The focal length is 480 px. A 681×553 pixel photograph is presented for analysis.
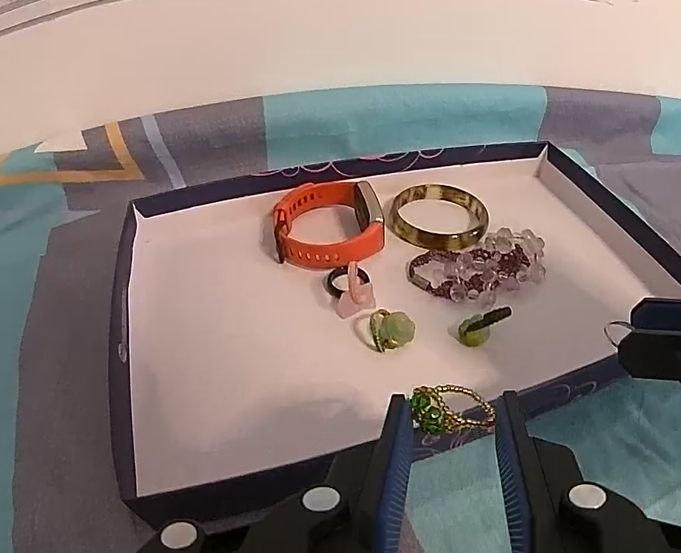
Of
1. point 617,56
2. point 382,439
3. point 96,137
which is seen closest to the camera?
point 382,439

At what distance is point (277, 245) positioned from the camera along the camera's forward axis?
255 mm

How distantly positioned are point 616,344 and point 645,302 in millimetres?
20

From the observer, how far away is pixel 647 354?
134mm

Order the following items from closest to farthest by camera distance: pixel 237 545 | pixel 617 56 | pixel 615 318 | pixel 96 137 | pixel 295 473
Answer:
pixel 237 545
pixel 295 473
pixel 615 318
pixel 96 137
pixel 617 56

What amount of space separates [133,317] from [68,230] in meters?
0.115

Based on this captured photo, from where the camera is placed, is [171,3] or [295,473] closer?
[295,473]

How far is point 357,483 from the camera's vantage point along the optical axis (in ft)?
0.282

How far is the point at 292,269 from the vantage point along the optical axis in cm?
25.9

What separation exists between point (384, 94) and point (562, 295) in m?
0.215

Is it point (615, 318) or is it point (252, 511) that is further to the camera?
point (615, 318)

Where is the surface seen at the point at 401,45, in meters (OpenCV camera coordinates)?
(0.042, -0.185, 0.348)

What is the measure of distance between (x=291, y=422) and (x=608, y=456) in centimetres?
13.7

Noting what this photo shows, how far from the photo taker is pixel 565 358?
0.209 metres

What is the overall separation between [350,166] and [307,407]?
160 millimetres

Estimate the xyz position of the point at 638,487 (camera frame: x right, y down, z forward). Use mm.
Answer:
(120, 91, 156)

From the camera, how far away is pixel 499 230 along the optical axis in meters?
0.277

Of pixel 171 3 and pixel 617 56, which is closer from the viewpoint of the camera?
pixel 171 3

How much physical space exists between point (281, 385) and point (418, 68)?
28.4 cm

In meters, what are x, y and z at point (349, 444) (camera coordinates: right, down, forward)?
(0.002, 0.067, 0.182)

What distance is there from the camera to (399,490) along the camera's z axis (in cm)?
9.2

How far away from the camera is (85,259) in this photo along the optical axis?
267mm

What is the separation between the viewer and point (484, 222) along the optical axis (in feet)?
0.905
